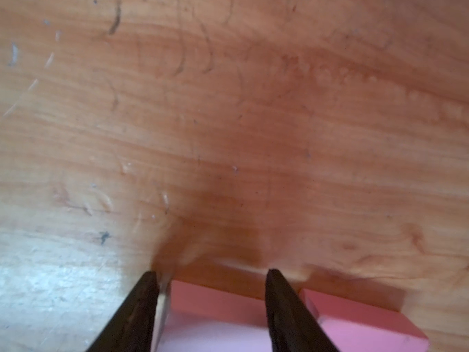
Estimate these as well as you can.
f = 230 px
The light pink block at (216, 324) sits 12 mm from the gripper's fingertips.
